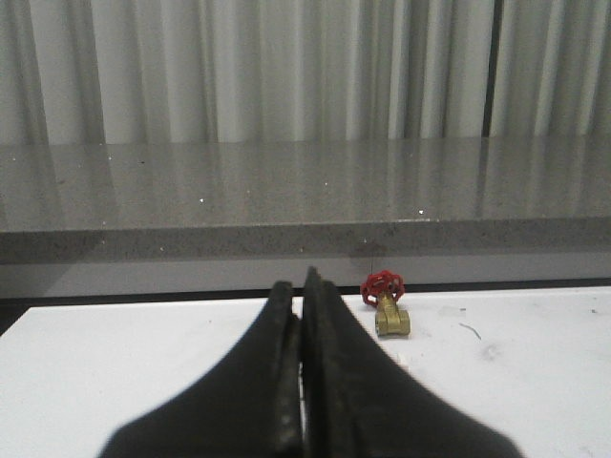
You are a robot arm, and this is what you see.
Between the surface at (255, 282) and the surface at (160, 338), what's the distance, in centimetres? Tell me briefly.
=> The surface at (160, 338) lies at a distance from the surface at (255, 282) of about 13.5cm.
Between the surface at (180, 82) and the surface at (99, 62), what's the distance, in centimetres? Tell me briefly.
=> The surface at (99, 62) lies at a distance from the surface at (180, 82) of about 18.1cm.
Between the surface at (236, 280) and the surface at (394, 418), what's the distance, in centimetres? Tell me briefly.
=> The surface at (394, 418) lies at a distance from the surface at (236, 280) of about 53.8cm.
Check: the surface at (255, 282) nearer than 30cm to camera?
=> no
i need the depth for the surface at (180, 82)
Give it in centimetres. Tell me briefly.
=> In this image, the depth of the surface at (180, 82) is roughly 111.1cm.
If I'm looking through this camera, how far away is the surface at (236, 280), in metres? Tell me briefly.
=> The camera sees the surface at (236, 280) at a depth of 0.588m.
